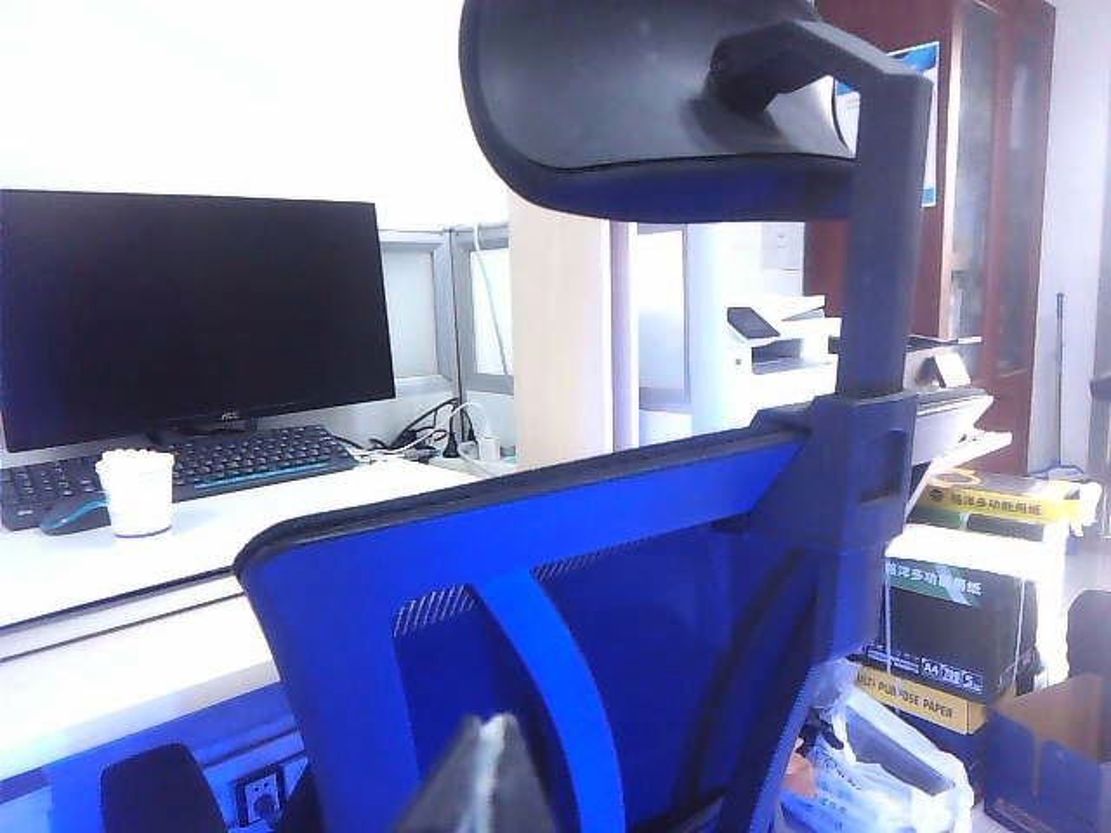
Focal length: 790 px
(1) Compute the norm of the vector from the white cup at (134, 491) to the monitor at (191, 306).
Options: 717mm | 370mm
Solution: 370mm
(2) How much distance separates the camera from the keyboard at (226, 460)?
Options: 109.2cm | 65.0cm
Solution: 109.2cm
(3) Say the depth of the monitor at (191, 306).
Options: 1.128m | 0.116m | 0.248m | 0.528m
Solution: 1.128m
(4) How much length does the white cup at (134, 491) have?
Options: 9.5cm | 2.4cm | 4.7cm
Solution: 9.5cm
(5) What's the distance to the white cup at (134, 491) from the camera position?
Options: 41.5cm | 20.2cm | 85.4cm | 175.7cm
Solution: 85.4cm
